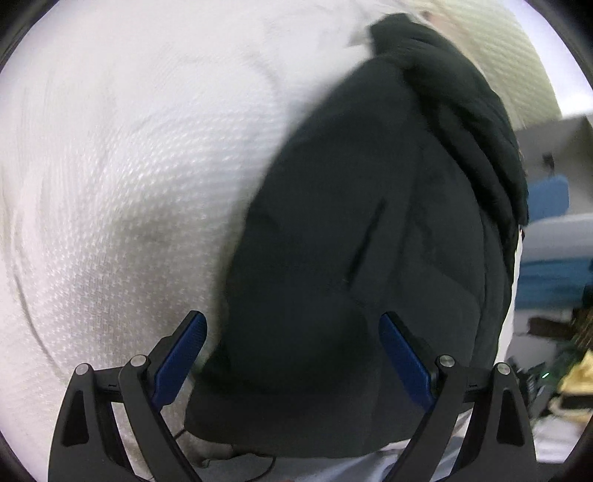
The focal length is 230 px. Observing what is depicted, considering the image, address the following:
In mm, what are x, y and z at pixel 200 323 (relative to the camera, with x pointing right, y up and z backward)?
(-47, -37, -104)

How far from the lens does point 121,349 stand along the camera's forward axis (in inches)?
4.10

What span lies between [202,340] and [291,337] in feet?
0.152

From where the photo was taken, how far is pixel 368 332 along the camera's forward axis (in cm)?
11.7

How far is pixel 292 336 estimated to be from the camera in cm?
10.9

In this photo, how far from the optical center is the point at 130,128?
116mm

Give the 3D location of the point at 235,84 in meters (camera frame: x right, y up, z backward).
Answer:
(-0.045, 0.128, -0.140)

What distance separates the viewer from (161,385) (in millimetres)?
61

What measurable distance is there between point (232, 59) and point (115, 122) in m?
0.111

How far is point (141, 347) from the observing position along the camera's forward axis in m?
0.110

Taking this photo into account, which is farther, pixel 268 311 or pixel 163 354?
pixel 268 311

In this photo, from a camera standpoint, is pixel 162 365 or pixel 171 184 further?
pixel 171 184

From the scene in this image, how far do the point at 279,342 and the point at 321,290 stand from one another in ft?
0.114

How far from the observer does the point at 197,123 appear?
0.424ft

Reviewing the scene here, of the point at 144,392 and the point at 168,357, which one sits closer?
the point at 144,392

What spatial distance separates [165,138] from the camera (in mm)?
122

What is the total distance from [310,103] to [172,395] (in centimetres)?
20.6

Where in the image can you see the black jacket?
(363, 230)

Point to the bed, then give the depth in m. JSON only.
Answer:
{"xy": [111, 167], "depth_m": 0.109}
